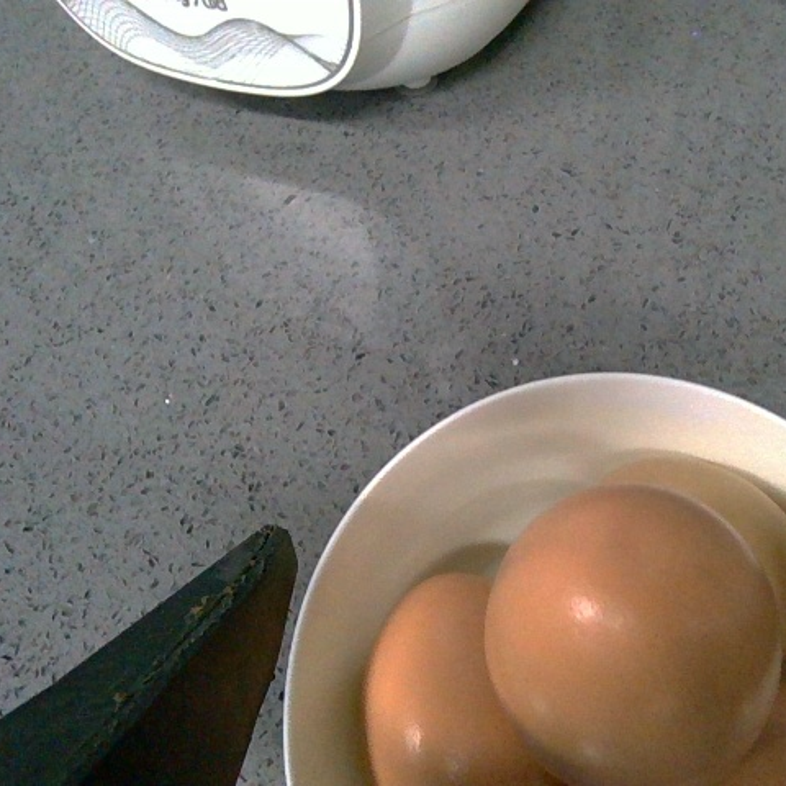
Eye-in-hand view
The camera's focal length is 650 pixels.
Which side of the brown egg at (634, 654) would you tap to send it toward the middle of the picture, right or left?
Right
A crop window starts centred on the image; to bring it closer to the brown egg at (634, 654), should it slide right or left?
Right
